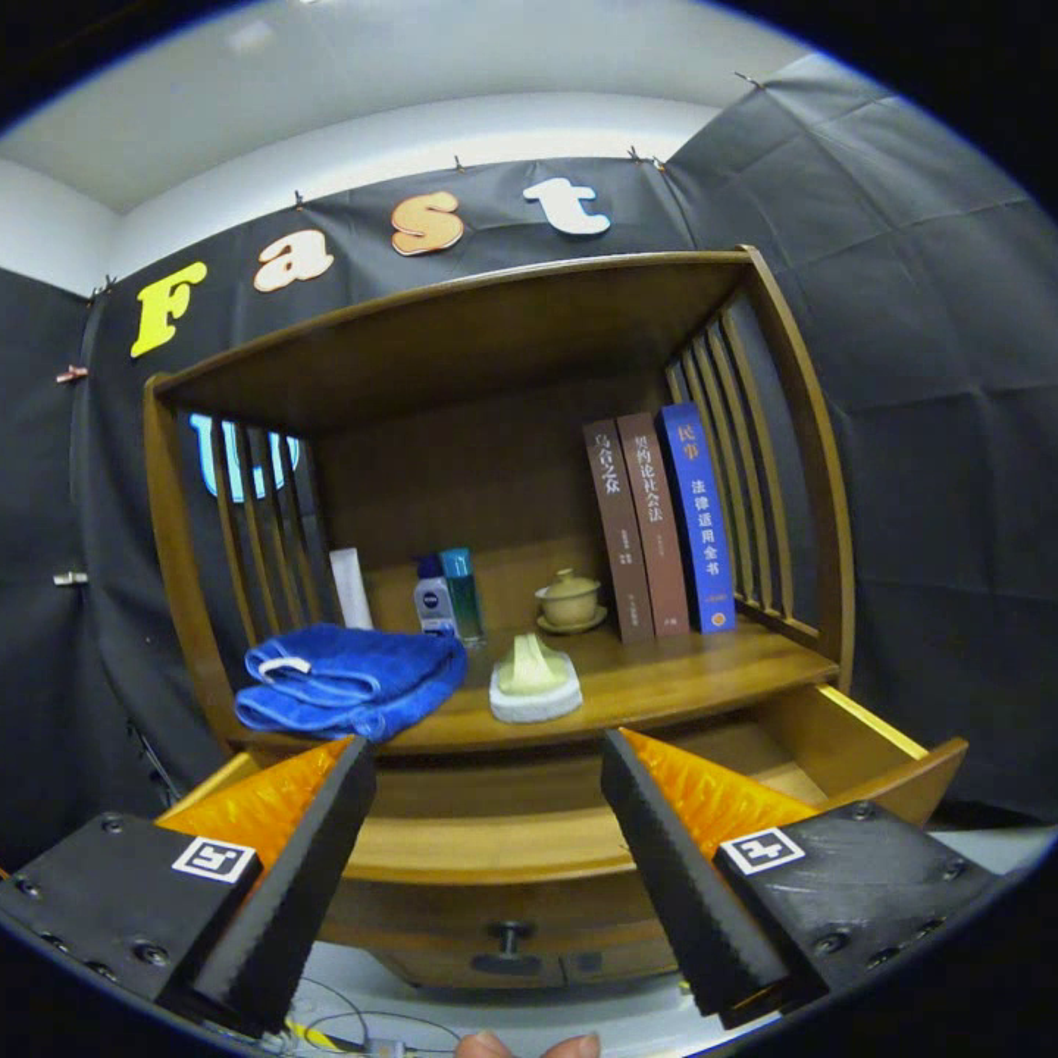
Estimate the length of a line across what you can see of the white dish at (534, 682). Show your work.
Real size: about 7.0 cm
Edge pixels: (489, 685), (574, 671)
Size in the image = sqrt((574 - 489)^2 + (685 - 671)^2) = 86 px
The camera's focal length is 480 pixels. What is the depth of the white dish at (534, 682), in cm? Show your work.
Depth = focal length * real size / size in the image = 480 * 7.0 / 86 = 39.1 cm
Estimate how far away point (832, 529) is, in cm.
28.2
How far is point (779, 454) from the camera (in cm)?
91.5
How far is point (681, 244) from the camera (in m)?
0.952
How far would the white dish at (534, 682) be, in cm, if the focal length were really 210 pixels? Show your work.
Depth = focal length * real size / size in the image = 210 * 7.0 / 86 = 17.1 cm
